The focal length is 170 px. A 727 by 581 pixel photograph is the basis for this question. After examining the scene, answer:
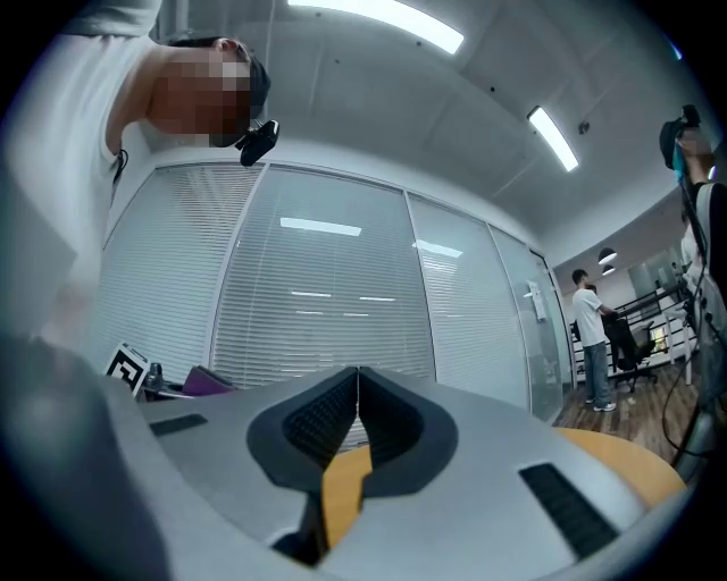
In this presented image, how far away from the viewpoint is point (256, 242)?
0.81m

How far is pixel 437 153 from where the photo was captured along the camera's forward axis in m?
2.01

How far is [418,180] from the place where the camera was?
59.33 inches

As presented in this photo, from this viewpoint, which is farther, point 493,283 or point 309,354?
point 493,283

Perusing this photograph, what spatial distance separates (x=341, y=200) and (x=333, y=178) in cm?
24.1

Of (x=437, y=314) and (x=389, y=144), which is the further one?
(x=389, y=144)

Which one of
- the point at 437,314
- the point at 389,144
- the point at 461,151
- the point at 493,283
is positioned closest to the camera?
the point at 437,314

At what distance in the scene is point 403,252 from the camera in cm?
107.5

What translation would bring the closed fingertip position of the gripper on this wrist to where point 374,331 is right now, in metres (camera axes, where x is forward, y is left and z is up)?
(0.719, -0.065, -0.181)

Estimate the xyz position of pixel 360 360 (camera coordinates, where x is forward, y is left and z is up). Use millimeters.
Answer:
(754, 8, -351)

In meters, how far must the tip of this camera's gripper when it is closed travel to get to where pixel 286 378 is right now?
0.70

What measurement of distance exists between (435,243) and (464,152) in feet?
6.72

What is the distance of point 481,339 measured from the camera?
1.00 meters

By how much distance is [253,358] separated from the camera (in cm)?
62.4

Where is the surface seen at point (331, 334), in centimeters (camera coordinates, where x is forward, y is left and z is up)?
(76.2, 14.4, -22.8)

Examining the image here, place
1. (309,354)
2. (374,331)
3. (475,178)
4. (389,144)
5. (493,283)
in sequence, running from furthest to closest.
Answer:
(475,178) > (389,144) > (493,283) > (374,331) > (309,354)

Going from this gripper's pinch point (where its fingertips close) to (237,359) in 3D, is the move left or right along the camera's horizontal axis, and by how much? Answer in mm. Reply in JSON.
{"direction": "left", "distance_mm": 522}

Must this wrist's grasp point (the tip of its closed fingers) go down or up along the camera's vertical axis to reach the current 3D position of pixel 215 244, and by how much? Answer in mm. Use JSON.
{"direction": "up", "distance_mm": 267}

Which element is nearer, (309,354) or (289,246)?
(309,354)

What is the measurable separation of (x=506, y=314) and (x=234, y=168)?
8.026 feet

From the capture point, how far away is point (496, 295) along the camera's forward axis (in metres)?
1.24

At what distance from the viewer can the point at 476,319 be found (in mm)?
1057

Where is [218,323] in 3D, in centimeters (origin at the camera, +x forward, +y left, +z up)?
(62.3, 64.2, -17.7)

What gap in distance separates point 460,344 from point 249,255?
130.0cm

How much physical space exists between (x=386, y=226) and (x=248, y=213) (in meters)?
0.88

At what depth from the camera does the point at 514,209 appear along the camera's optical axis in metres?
2.40

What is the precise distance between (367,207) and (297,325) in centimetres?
89.7
